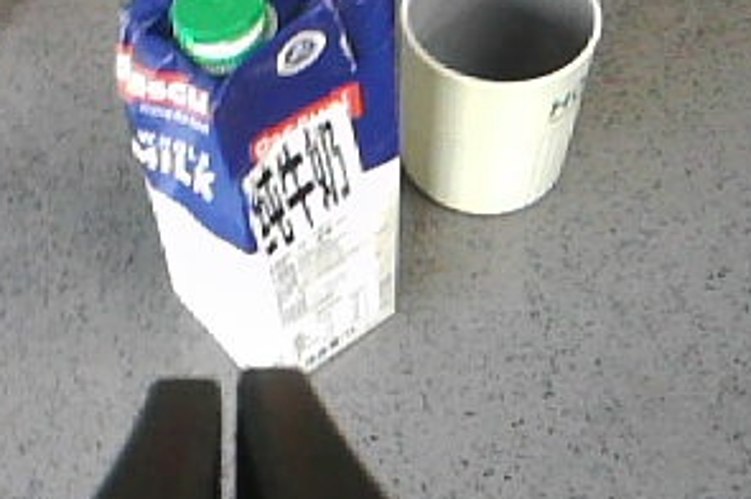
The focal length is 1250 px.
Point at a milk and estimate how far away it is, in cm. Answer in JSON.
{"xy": [266, 166], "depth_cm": 42.6}
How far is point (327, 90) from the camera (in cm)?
42.1
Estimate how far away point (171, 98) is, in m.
0.416
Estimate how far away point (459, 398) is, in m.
0.527
